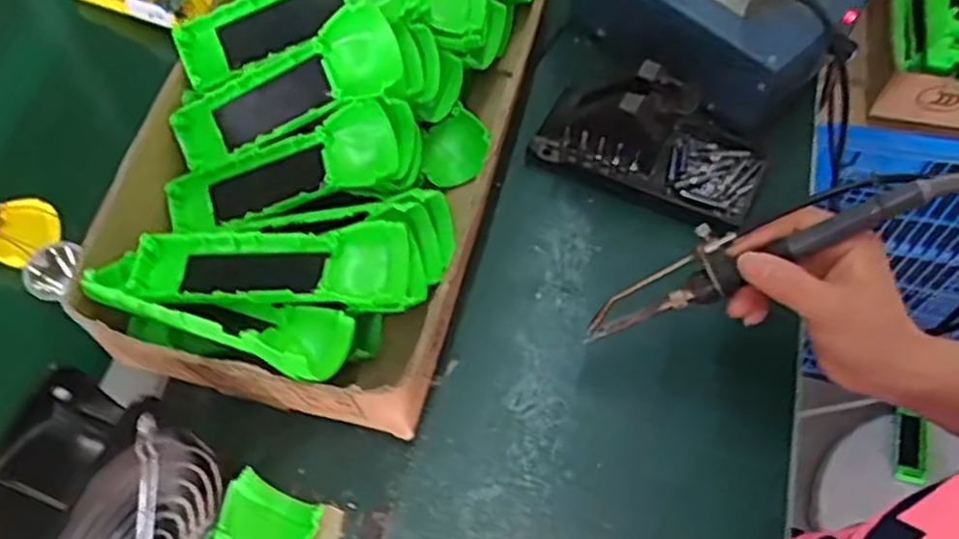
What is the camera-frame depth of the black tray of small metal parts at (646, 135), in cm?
51.7
